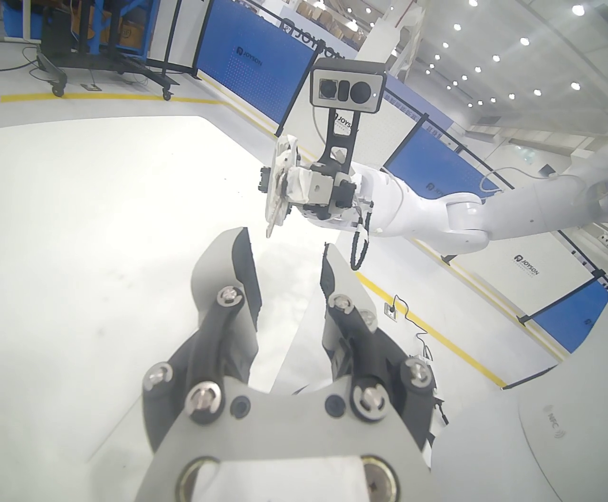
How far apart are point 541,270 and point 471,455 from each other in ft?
12.549

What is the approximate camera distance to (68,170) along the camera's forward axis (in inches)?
13.52

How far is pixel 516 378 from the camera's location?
1963 mm

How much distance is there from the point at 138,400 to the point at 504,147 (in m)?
6.305

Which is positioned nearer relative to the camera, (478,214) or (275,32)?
(478,214)

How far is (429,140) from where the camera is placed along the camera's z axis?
8.557ft

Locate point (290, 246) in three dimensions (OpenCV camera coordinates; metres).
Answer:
(-0.011, -0.009, 0.533)

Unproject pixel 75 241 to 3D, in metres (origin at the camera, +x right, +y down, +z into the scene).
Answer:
(-0.288, -0.012, 0.283)

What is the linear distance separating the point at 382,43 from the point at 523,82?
2.870 m

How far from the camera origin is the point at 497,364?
196.6 cm

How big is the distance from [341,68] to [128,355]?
35.4 centimetres

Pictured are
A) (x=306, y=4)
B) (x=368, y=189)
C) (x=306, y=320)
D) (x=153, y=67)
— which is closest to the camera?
(x=368, y=189)

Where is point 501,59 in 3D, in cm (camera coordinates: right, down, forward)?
(384.1, -356.4, 375.4)

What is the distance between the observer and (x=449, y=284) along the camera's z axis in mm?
2670

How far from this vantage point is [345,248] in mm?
2027

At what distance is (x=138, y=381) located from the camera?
0.229 m

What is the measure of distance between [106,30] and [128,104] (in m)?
0.904

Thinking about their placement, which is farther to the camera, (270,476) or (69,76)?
(69,76)

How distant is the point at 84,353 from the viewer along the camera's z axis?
0.716 feet

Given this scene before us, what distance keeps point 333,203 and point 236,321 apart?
147 mm

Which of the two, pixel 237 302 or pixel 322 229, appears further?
pixel 322 229

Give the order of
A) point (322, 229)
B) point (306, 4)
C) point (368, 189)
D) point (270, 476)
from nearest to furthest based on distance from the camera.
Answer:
point (270, 476)
point (368, 189)
point (322, 229)
point (306, 4)

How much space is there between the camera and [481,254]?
9.723 feet
